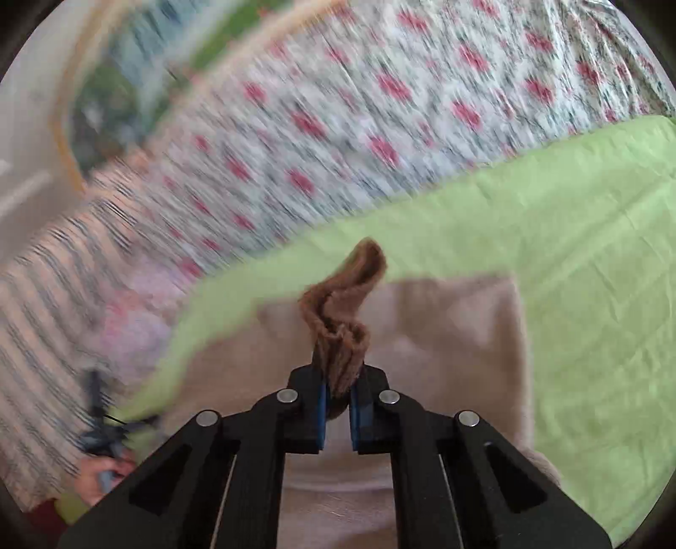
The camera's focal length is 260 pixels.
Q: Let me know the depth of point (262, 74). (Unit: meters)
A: 0.318
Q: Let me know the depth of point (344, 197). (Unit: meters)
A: 0.419
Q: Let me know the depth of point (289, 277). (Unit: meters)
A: 0.421
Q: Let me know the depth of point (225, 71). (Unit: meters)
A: 0.328
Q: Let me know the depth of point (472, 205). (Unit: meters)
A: 0.294
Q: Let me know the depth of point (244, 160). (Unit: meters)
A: 0.402
